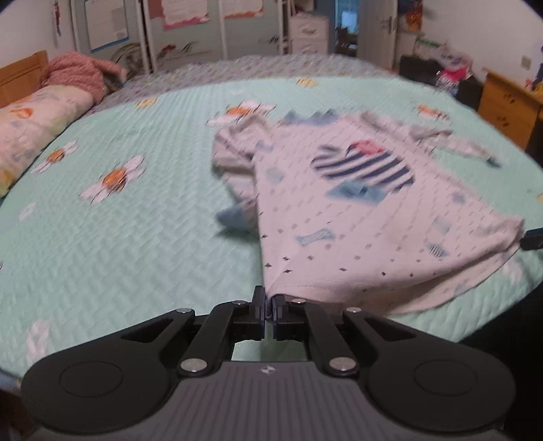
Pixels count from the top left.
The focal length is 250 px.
distance the point at (111,52) and the point at (271,176)
[A] 167.3 cm [B] 256.3 cm [C] 109.2 cm
B
Judging from the image, how far is the point at (259,206) from the point at (475,286)?
[A] 5.7 cm [B] 12.2 cm [C] 2.6 cm [D] 26.2 cm
D
Let me know the depth of the point at (225,295).
[A] 10.5 cm [B] 22.7 cm
B
Give the depth of the point at (259,206) relative to the camera.
[A] 103.6 cm [B] 65.8 cm [C] 41.8 cm [D] 26.6 cm
D
